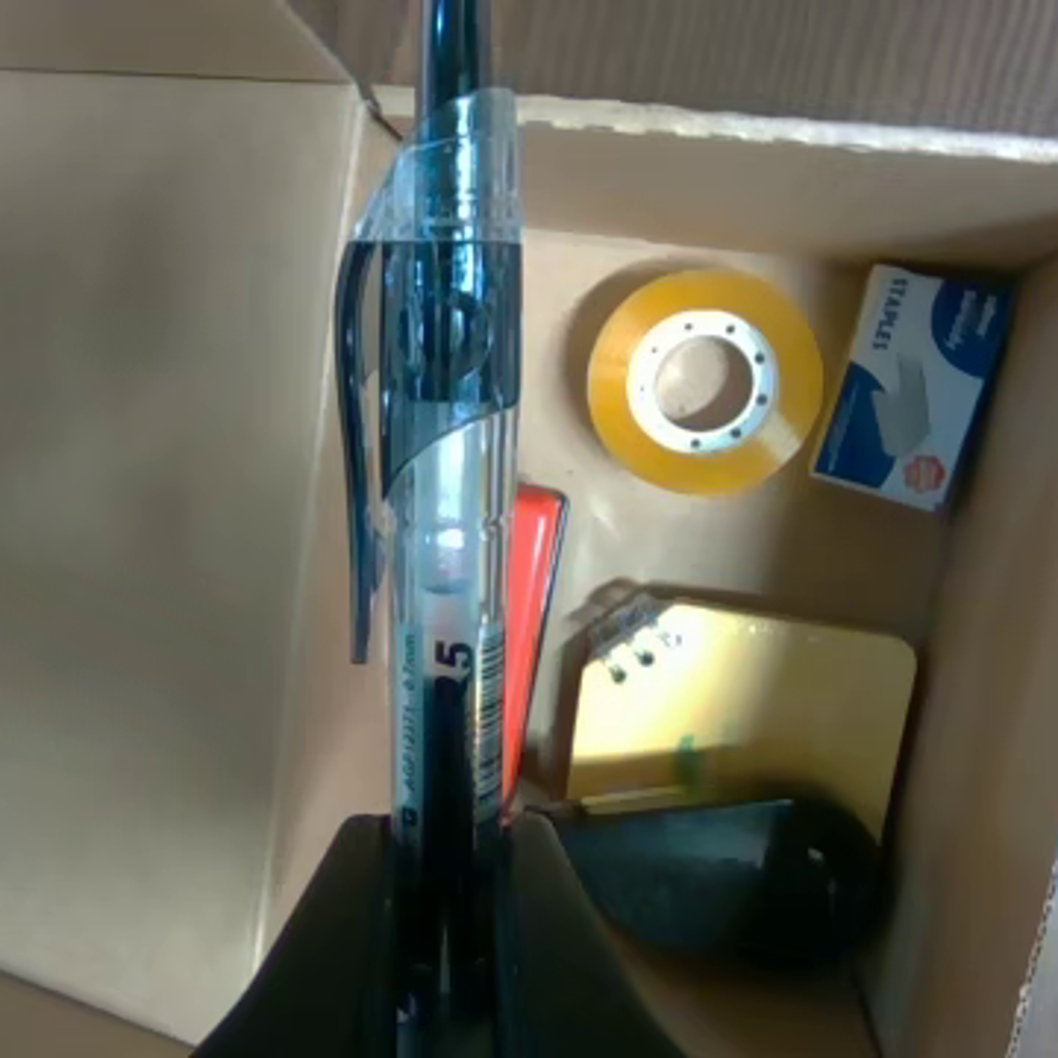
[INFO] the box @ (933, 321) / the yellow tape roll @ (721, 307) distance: 4.8 cm
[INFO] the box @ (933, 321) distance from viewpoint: 22.1 cm
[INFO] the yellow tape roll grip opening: 5.5 cm
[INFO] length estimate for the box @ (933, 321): 5.2 cm
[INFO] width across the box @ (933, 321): 3.0 cm
